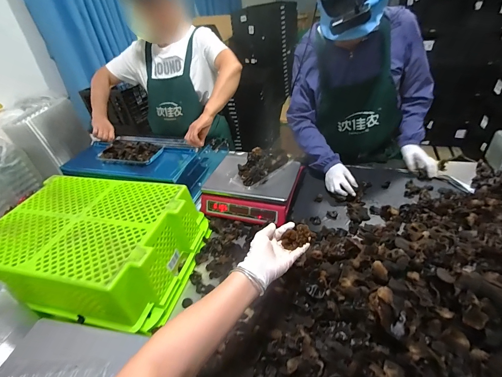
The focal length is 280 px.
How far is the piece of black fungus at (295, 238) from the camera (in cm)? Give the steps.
Edge pixels: (281, 244), (310, 230)
Real span: about 6.0 cm
Span in pixels = sqrt((310 - 281)^2 + (244 - 230)^2) = 32 px
Distance = focal length * real span / span in pixels = 280 * 6.0 / 32 = 52.5 cm
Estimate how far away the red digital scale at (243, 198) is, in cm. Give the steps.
Edge pixels: (204, 183), (293, 196)
Real span: about 31.2 cm
Span in pixels = sqrt((293 - 204)^2 + (196 - 183)^2) = 90 px
Distance = focal length * real span / span in pixels = 280 * 31.2 / 90 = 97.1 cm
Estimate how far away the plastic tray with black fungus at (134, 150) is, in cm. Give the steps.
Edge pixels: (103, 150), (159, 154)
Real span: about 20.5 cm
Span in pixels = sqrt((159 - 103)^2 + (154 - 150)^2) = 56 px
Distance = focal length * real span / span in pixels = 280 * 20.5 / 56 = 102.5 cm
